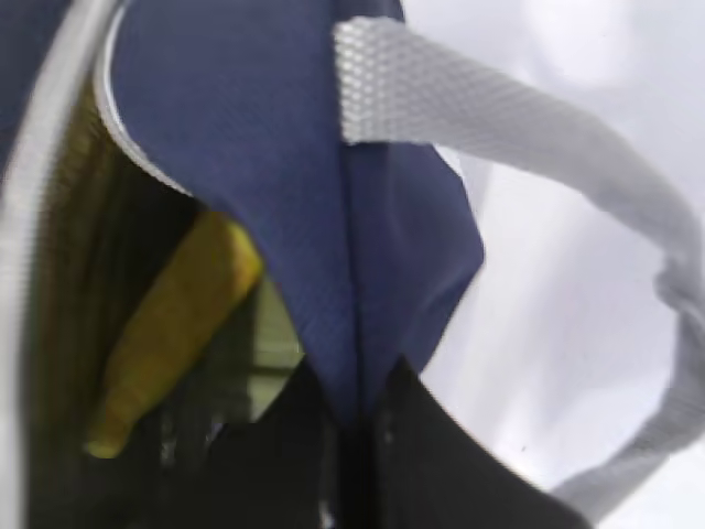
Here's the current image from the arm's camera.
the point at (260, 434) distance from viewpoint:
76 millimetres
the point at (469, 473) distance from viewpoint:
66 millimetres
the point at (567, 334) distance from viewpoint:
314 millimetres
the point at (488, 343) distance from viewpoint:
324 millimetres
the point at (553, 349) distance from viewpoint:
316 millimetres
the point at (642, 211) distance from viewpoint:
304 millimetres
